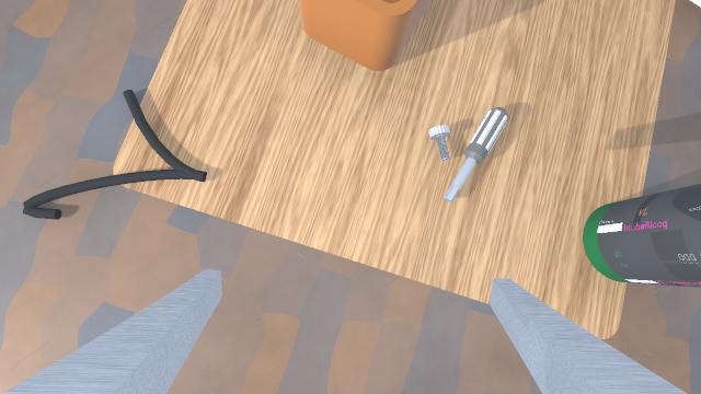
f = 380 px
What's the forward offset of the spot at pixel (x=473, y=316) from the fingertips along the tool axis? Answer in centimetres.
10.8
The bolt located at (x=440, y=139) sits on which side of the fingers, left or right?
right
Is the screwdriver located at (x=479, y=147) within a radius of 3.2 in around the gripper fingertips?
no
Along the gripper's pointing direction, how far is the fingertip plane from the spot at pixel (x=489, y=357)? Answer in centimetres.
9.8
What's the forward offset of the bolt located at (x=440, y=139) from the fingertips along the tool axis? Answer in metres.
0.150
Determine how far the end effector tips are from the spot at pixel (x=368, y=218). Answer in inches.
5.3
